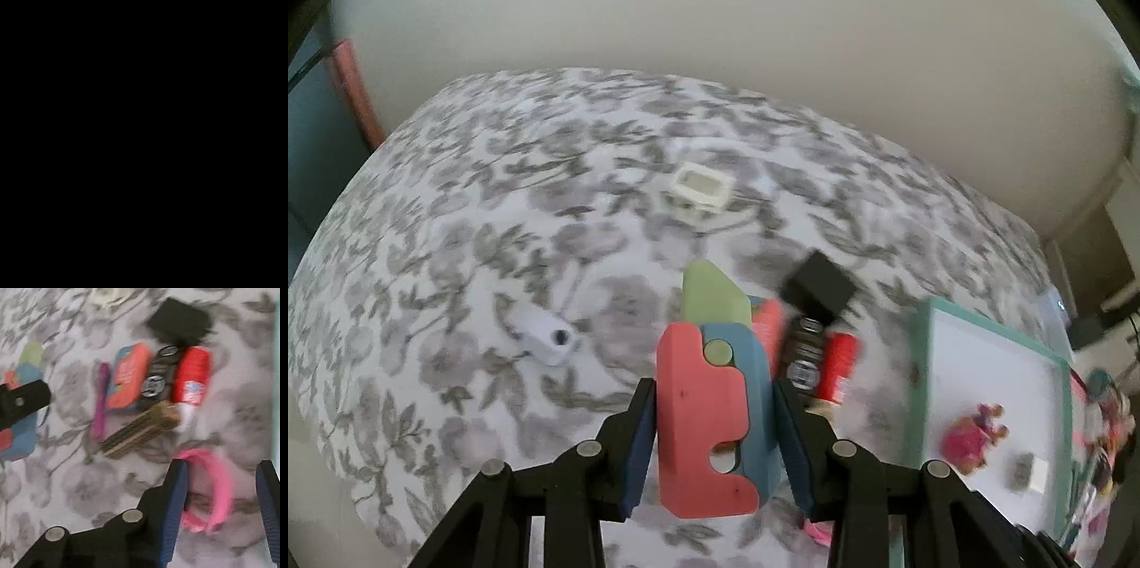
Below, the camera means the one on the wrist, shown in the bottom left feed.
depth to point 205,513 (cm)	20
deeper of point 196,565 and point 15,495	point 15,495
lens-to-point 27,517 distance (cm)	29
